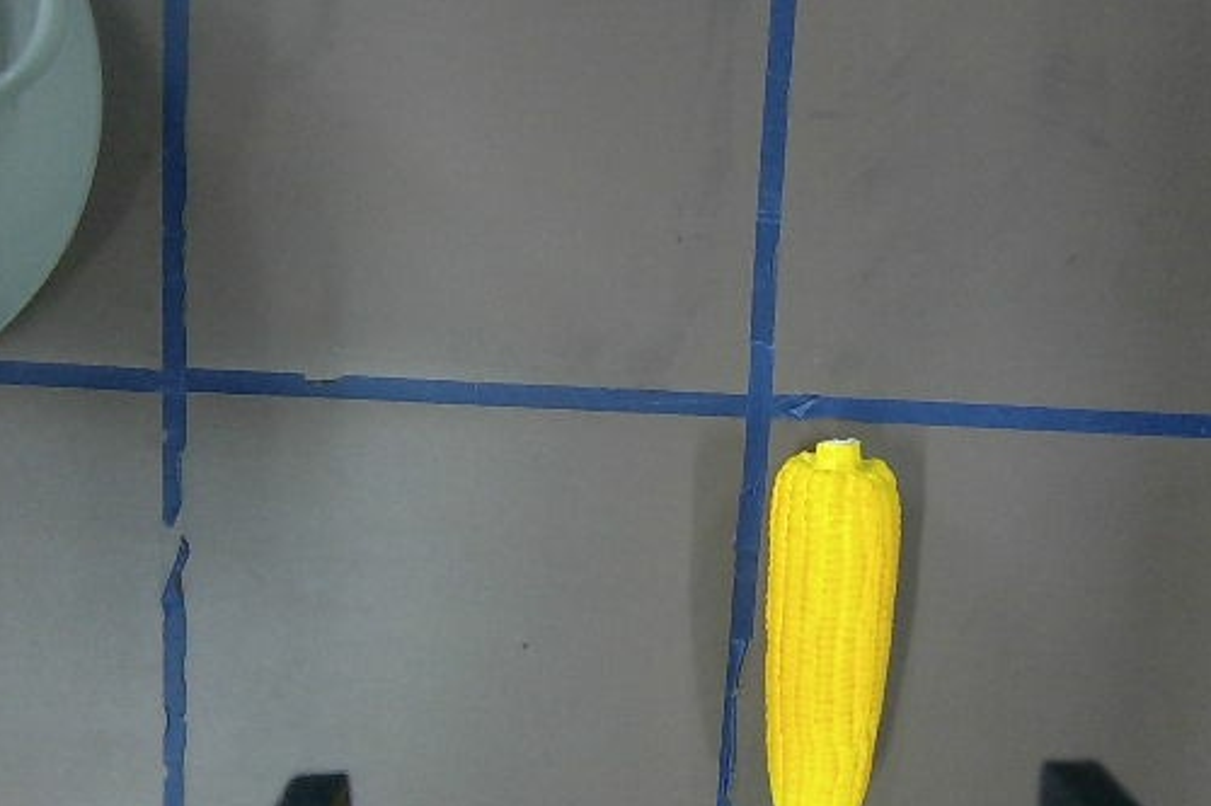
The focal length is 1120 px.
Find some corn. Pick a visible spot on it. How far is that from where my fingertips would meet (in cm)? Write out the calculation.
Where the fingertips would meet: at (689, 793), depth ~ 16.0 cm
Corn: at (834, 536), depth ~ 42.7 cm
Forward = object depth - fingertip depth = 42.7 - 16.0 = 26.7 cm
Right of the fingertips ~ 7.5 cm
Down from the fingertips ~ -0.2 cm
Straight-line distance = sqrt(forward**2 + right**2 + down**2) = sqrt(26.7**2 + 7.5**2 + (-0.2)**2) = 27.7 cm
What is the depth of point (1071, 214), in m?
0.451
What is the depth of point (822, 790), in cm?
44.6
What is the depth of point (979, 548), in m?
0.471
